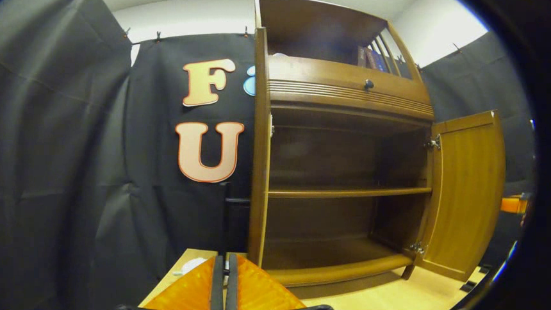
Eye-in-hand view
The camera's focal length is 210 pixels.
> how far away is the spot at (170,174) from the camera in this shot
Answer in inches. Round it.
37
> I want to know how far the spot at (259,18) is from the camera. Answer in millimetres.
550
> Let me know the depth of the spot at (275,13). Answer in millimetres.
691
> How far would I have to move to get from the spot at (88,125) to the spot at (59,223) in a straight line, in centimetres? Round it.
46
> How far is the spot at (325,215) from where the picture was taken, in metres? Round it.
0.85
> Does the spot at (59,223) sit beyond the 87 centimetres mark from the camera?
No.
